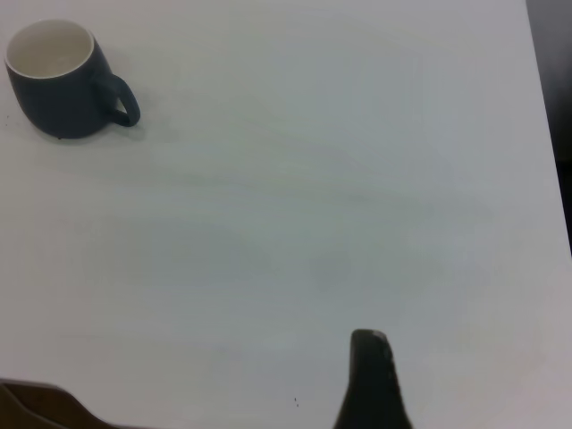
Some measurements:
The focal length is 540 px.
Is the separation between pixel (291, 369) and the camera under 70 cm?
yes

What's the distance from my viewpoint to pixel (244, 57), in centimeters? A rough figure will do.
~63 cm

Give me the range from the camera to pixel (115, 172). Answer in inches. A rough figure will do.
~22 in

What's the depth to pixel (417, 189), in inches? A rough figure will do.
~22 in

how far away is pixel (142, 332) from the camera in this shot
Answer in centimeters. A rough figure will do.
~47 cm

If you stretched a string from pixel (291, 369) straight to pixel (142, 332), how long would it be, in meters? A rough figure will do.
~0.13 m

